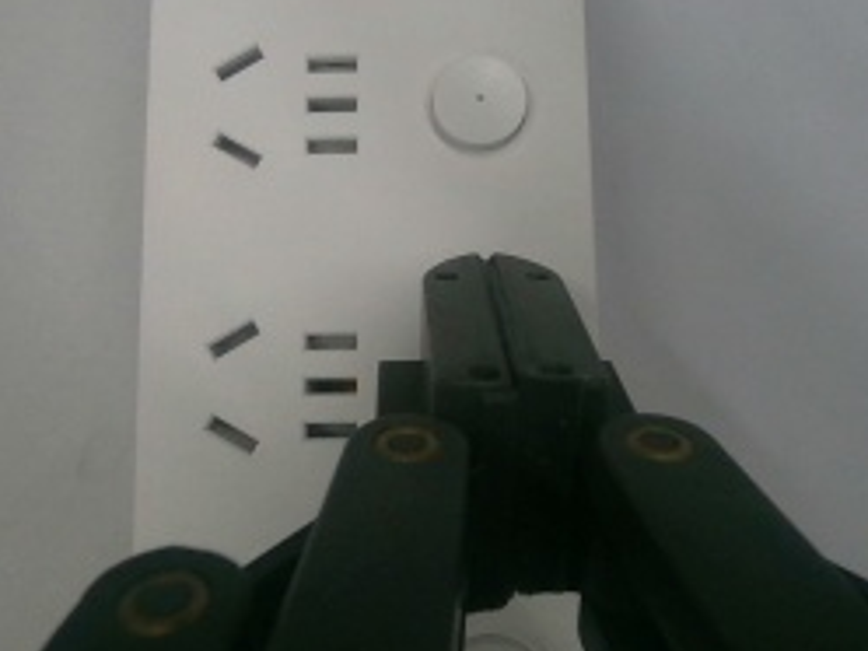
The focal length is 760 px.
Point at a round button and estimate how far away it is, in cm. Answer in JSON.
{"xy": [477, 103], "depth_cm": 11.4}
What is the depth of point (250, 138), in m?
0.115
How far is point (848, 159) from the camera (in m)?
0.145
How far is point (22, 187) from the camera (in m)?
0.146
